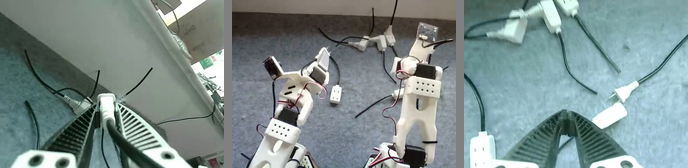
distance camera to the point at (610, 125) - 24.5 centimeters.
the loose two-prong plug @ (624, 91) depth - 24.6 centimeters.
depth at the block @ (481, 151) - 23.4 centimeters.
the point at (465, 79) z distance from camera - 27.3 centimeters.
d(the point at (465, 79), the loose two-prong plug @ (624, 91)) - 27.1 centimeters.
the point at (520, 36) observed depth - 26.7 centimeters.
